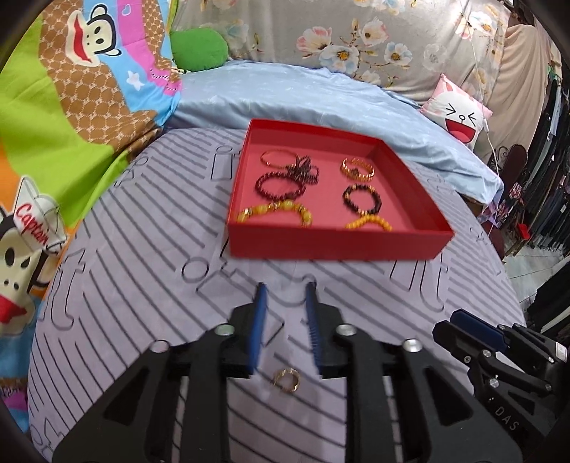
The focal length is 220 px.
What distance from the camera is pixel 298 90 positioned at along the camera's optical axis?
1.889 ft

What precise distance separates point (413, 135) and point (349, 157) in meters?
0.32

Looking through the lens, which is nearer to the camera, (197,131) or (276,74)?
(197,131)

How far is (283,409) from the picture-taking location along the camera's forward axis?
119 mm

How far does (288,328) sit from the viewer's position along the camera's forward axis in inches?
6.44

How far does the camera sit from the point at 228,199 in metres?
0.25

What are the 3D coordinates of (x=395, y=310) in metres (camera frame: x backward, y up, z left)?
(-0.184, -0.077, -0.107)

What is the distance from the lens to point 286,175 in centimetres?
29.5

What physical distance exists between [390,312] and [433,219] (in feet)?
0.44

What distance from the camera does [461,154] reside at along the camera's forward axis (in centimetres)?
58.5

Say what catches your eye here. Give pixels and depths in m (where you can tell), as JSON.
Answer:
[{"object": "blue sheet", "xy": [320, 99], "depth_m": 0.540}, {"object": "small gold ring", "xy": [286, 379]}, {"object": "red tray", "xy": [331, 244], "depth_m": 0.188}]

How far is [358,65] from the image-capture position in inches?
36.55

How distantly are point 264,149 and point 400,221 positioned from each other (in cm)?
23.9

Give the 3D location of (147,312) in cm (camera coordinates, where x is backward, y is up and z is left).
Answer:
(-14.8, -6.8, 11.5)

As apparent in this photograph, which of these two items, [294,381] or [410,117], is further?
[410,117]

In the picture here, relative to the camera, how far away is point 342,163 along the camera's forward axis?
0.34 meters

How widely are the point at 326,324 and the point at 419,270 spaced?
196 millimetres

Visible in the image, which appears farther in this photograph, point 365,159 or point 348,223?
point 365,159
